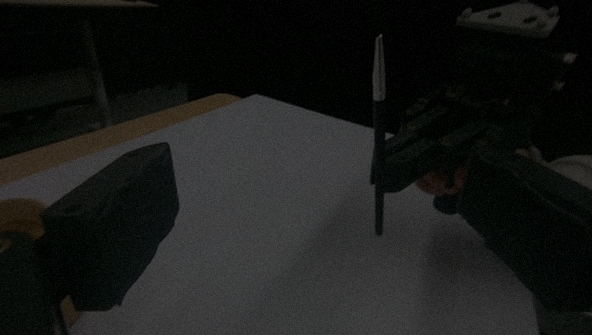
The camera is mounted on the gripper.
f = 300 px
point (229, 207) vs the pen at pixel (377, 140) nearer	The pen at pixel (377, 140)
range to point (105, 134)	476 millimeters
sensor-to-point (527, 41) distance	190 millimeters
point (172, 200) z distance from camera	80 millimeters
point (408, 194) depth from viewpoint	393 millimeters
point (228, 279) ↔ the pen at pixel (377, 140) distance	171 millimeters
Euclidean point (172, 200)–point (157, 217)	8 millimeters
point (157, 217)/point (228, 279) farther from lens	Point (228, 279)
